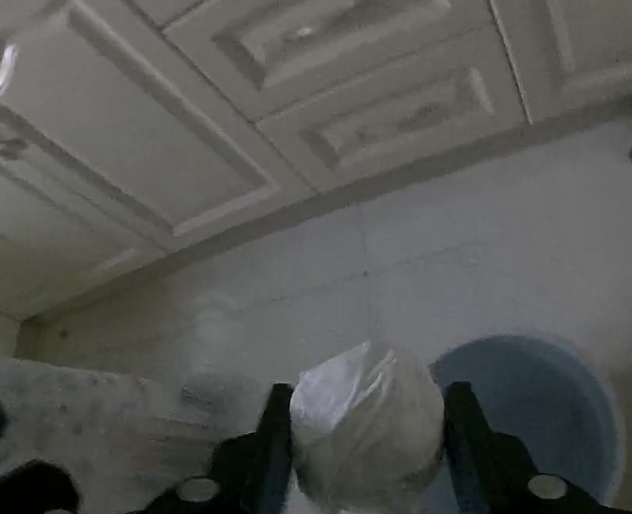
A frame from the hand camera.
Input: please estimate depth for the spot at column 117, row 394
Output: 358 mm
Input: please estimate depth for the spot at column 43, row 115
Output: 701 mm
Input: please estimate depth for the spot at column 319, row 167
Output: 855 mm
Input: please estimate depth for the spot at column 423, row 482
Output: 101 mm
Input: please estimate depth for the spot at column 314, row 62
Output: 653 mm
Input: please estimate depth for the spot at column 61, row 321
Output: 1428 mm
